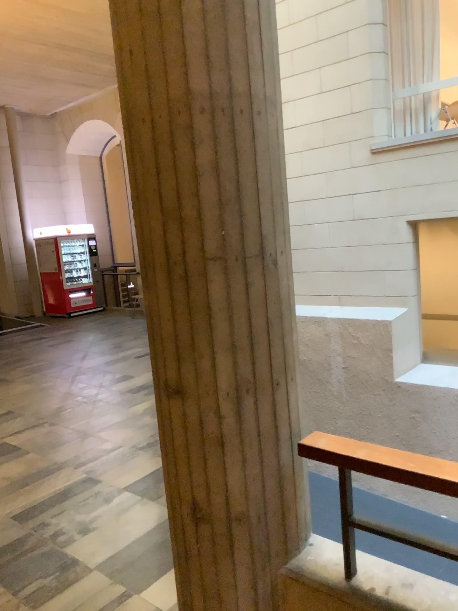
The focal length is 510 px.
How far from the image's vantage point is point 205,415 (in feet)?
5.32

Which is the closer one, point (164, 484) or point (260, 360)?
point (260, 360)

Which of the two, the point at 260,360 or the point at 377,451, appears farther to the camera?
the point at 260,360

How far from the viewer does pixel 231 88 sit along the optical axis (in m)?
1.49

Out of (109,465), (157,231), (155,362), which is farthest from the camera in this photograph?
(109,465)

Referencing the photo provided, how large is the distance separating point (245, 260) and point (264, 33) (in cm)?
71

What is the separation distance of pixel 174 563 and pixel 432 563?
883 millimetres

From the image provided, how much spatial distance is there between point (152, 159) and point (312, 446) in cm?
103

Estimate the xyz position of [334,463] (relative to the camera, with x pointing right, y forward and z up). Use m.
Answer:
(0.33, 1.58, -0.51)

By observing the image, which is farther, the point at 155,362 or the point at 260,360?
the point at 155,362

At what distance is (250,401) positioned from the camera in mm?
1627

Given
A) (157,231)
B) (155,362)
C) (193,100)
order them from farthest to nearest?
1. (155,362)
2. (157,231)
3. (193,100)

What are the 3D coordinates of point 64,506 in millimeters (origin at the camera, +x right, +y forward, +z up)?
(-1014, 3135, -1284)

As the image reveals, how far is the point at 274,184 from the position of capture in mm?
1584

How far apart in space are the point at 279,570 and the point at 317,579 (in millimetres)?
140

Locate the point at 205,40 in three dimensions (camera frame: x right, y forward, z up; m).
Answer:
(-0.07, 1.46, 0.75)

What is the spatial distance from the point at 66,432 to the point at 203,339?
319 cm

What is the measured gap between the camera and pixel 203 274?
1.55m

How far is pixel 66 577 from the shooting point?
2.46 m

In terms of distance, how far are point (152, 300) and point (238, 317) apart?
30cm

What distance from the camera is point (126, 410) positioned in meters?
4.76

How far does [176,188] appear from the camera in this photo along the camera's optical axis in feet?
5.04

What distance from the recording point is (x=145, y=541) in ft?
8.84
